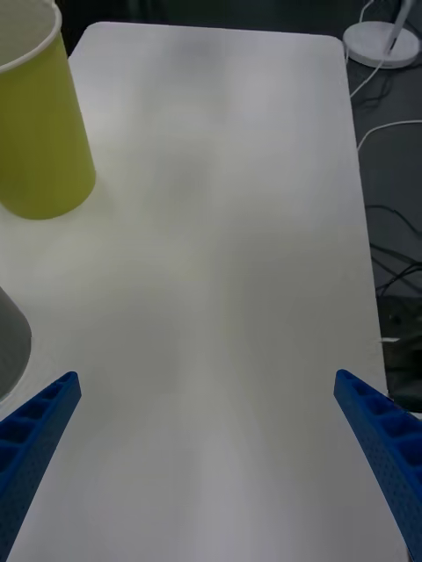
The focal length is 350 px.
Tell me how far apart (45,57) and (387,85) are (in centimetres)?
215.0

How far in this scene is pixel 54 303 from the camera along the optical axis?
46.2 cm

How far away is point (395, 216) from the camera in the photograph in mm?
1469

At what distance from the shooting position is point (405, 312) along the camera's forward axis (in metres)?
1.015

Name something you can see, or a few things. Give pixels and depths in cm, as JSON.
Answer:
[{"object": "green bin", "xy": [40, 132], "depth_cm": 41.2}]

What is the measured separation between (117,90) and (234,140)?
27.8 cm

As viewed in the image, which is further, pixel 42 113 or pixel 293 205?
pixel 293 205

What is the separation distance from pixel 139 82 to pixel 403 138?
153.5cm

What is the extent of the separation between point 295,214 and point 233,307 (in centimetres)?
18.9

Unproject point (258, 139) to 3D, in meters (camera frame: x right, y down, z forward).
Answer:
(0.088, -0.260, 0.623)

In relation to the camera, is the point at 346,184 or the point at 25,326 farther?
the point at 346,184

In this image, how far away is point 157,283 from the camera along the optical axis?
18.83 inches

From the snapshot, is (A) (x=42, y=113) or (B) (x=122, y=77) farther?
(B) (x=122, y=77)

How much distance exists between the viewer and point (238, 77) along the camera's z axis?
717mm

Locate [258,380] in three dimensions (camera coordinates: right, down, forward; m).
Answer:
(0.059, 0.117, 0.413)

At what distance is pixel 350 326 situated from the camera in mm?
445

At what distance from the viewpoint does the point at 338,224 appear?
0.526m

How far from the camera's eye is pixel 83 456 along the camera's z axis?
0.374m
